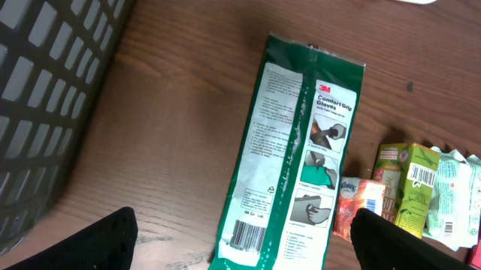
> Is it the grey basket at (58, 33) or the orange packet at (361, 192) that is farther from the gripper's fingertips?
the orange packet
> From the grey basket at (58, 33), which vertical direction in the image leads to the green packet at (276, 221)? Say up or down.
down
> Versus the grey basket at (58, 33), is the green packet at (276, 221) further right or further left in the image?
right
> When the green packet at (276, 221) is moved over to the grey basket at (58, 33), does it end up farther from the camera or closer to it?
closer
